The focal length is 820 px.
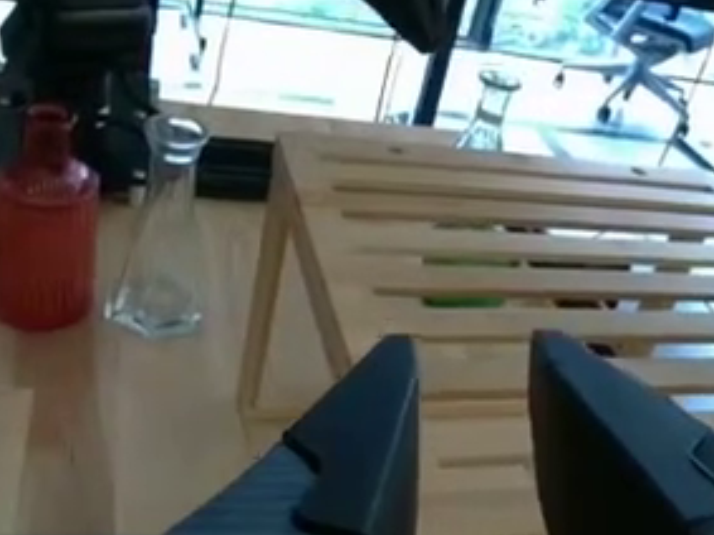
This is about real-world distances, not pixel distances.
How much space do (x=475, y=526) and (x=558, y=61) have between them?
361.1 centimetres

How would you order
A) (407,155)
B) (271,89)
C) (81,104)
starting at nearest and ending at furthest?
(407,155)
(81,104)
(271,89)

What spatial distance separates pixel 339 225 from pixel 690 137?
3.536m

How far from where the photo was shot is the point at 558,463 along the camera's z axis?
0.088 metres

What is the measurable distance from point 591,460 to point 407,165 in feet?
1.037

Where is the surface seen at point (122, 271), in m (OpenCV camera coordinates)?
(-0.156, 0.002, 0.557)

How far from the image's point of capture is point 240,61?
314.9 cm

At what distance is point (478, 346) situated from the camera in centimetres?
28.0

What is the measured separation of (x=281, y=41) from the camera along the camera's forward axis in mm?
3432

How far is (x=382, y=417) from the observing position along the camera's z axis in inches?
3.12

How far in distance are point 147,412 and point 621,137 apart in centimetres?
330.3

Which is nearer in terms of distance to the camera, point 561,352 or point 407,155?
point 561,352

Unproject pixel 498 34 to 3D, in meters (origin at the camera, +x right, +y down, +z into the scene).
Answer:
(0.627, -1.031, 3.537)

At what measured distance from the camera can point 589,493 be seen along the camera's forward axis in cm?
7.8

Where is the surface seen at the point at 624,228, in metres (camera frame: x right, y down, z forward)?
(0.123, -0.018, 0.370)

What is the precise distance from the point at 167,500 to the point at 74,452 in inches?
2.17

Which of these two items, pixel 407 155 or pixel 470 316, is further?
pixel 407 155

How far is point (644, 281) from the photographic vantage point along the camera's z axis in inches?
13.09

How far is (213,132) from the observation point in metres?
0.751

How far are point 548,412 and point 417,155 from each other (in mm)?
316

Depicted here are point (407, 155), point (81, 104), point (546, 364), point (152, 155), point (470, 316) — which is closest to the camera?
point (546, 364)

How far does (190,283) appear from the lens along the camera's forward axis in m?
0.507
